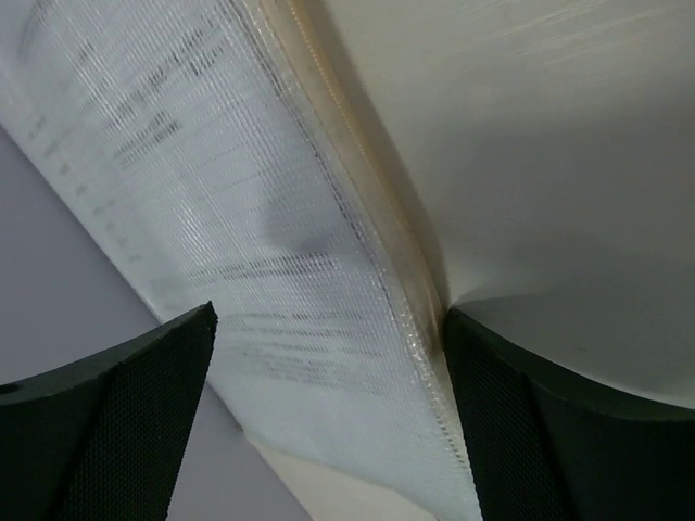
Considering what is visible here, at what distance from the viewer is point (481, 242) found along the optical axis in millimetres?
120

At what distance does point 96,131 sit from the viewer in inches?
7.48

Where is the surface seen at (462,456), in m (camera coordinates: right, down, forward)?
(0.049, 0.082, 0.179)

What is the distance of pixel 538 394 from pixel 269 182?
103mm

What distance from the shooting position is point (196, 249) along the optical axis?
0.202 m

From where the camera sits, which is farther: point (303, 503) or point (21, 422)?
point (303, 503)

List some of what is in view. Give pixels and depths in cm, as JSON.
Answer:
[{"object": "sleeve", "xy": [270, 250], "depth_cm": 16.6}]

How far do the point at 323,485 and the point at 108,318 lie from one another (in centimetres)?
20.3

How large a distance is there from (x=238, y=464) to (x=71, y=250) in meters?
0.214

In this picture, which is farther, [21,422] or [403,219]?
[403,219]

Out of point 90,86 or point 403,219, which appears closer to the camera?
point 403,219

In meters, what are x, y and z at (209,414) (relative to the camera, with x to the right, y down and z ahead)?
(-0.108, 0.119, 0.334)

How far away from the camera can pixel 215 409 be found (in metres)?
0.339

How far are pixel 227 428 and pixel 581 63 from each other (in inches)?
13.65

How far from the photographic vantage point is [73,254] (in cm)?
26.8

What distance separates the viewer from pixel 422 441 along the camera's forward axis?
0.623 ft

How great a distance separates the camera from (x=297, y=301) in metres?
0.177

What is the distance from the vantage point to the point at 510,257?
119 mm
